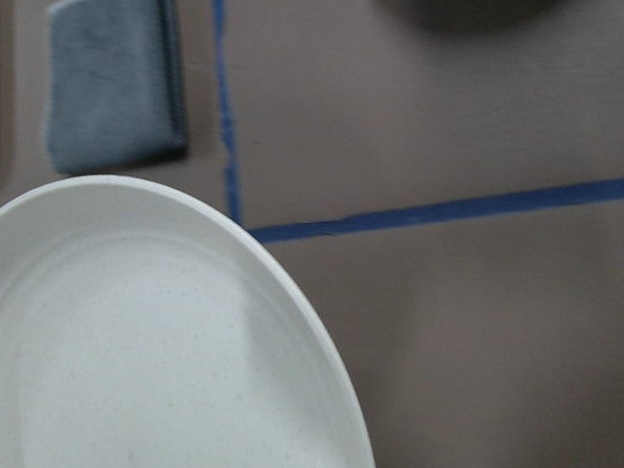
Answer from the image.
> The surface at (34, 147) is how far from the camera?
0.424 m
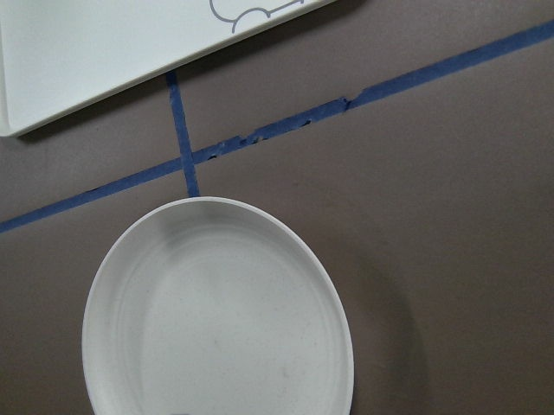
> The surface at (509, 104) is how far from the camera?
0.228 m
